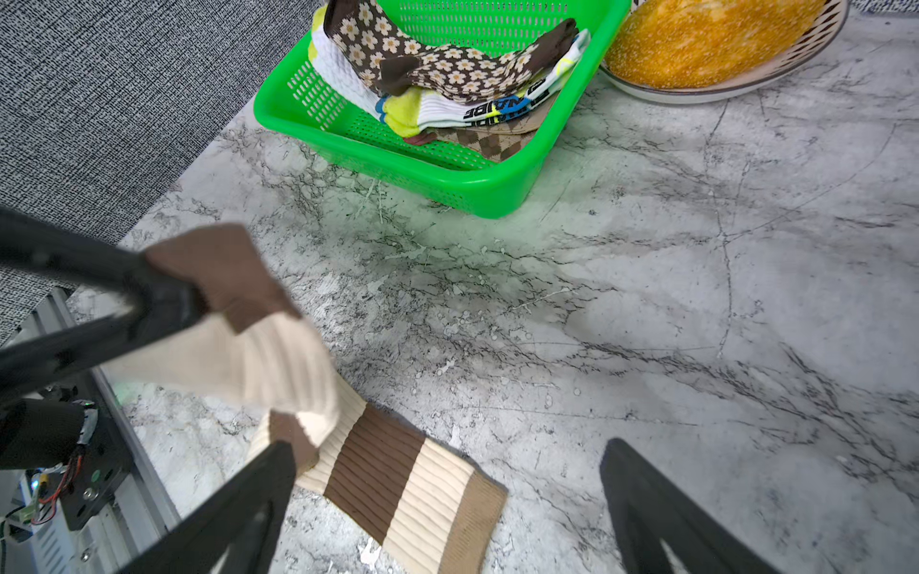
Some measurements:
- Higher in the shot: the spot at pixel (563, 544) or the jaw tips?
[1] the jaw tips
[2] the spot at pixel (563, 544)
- [1] the jaw tips
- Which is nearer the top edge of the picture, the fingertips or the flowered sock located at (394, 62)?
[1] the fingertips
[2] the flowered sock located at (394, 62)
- [2] the flowered sock located at (394, 62)
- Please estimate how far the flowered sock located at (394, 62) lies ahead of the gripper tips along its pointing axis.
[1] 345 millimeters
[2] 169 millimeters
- [1] 345 millimeters
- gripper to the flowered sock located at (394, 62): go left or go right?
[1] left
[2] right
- [1] left
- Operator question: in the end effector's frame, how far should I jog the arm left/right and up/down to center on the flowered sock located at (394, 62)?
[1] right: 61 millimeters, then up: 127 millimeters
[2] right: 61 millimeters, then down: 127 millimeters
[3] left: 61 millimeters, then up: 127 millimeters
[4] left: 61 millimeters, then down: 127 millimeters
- [3] left: 61 millimeters, then up: 127 millimeters
